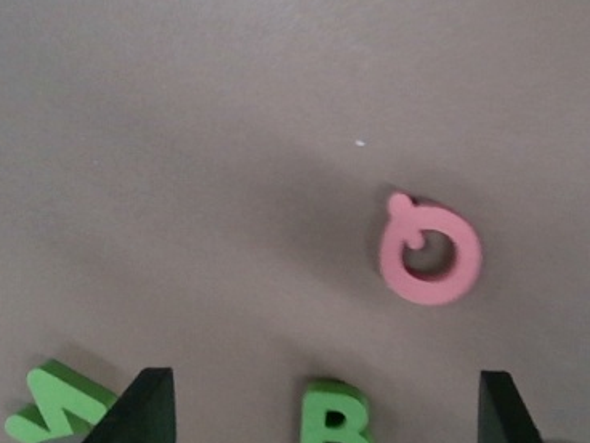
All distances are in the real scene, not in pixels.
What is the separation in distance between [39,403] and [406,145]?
160 millimetres

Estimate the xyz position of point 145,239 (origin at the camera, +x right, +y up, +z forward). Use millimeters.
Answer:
(-52, -6, 225)

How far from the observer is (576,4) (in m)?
0.183

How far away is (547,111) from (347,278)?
8.7 centimetres

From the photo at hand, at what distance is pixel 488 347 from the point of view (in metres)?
0.210

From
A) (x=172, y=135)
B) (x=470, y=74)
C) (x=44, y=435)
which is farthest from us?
(x=44, y=435)

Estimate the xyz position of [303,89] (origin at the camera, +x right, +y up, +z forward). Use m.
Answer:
(0.003, 0.044, 0.204)

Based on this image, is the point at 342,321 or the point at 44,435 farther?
the point at 44,435

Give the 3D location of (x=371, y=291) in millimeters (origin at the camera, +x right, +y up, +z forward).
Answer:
(26, -24, 214)

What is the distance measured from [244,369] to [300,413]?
1.00 inches

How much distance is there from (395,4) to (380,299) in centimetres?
9.8

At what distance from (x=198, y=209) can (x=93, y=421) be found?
8.6cm

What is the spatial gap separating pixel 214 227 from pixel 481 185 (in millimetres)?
92

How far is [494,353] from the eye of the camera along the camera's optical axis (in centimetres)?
21.0

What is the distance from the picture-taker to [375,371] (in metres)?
0.219

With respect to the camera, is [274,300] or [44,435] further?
[44,435]

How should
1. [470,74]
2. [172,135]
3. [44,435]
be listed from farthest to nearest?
[44,435] → [172,135] → [470,74]

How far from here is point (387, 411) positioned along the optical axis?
0.726ft

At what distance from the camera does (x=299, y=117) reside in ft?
0.678

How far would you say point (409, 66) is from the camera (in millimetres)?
197

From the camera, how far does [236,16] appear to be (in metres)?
0.204

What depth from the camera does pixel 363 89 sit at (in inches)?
7.90

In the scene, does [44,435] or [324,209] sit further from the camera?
[44,435]
